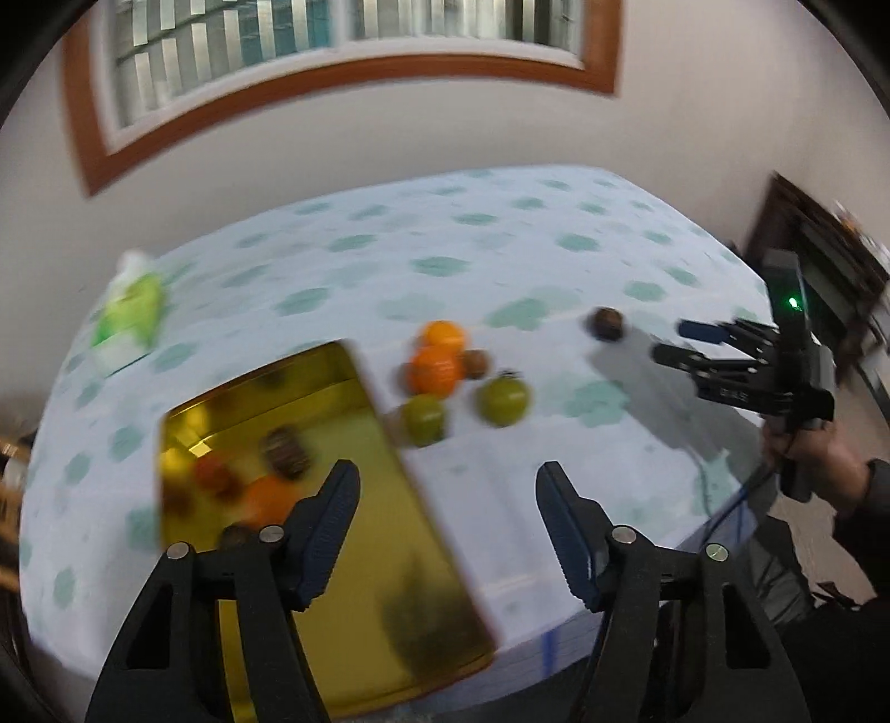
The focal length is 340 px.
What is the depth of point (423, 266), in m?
0.391
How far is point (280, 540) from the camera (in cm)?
6.9
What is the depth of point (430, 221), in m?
0.468
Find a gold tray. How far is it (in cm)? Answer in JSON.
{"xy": [396, 628], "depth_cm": 16.5}
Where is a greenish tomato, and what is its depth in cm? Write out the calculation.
Pixel: (505, 397)
Endpoints: (484, 418), (523, 381)
Span in the image = √((523 − 484)² + (418 − 381)²) = 54 px
True span ≈ 3.9 cm
Depth = focal length × true span / span in the image = 340 × 3.9 / 54 = 24.6 cm
